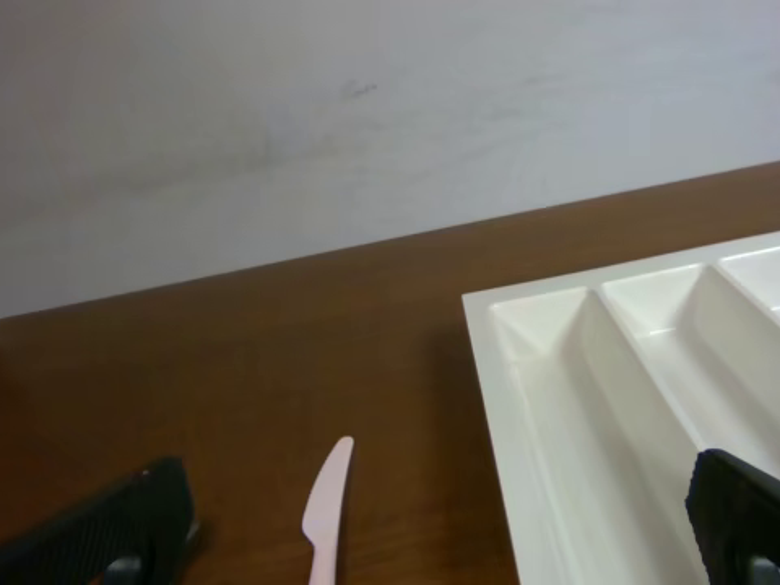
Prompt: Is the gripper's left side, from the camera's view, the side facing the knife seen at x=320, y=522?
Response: Yes.

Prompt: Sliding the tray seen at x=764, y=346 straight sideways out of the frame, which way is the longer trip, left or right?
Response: Left.

